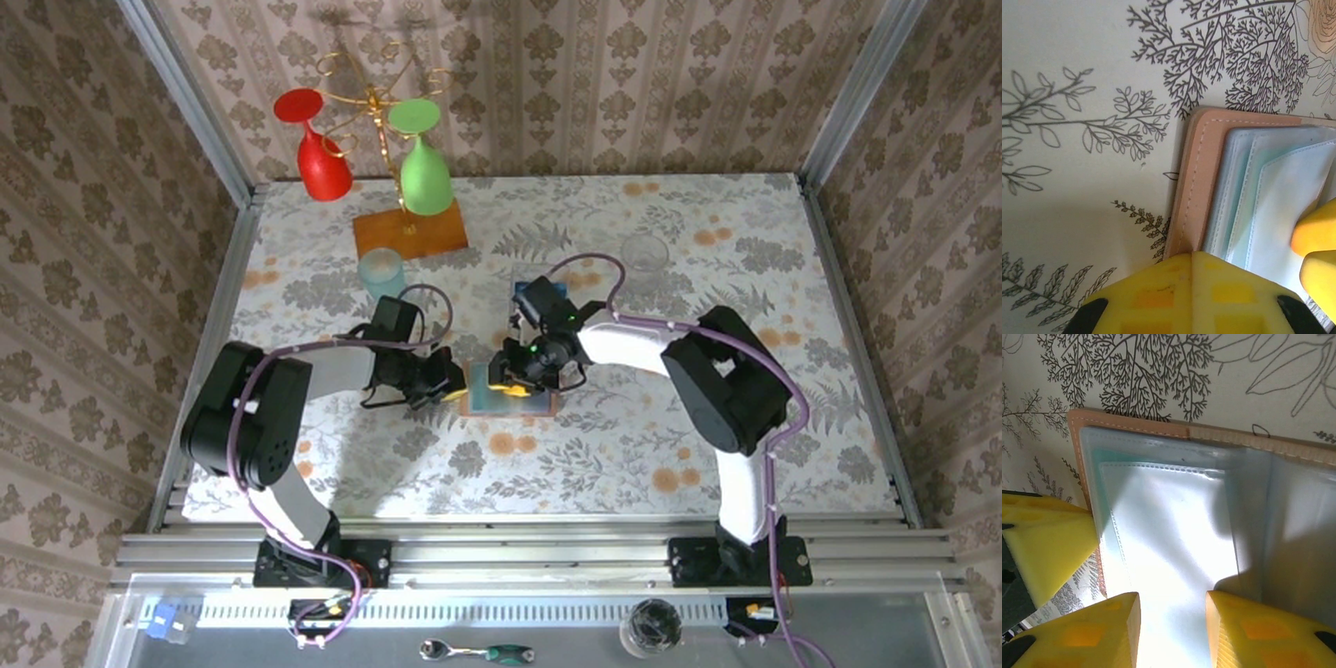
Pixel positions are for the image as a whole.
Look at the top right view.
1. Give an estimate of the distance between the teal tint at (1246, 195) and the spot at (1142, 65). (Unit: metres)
around 0.059 m
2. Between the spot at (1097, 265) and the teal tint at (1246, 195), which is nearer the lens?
the spot at (1097, 265)
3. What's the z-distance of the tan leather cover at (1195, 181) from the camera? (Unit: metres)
around 0.082 m
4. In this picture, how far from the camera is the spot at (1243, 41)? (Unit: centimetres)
around 8.0 cm
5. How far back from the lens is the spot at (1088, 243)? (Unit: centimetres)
around 7.1 cm
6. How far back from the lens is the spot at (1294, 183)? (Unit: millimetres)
around 118 mm
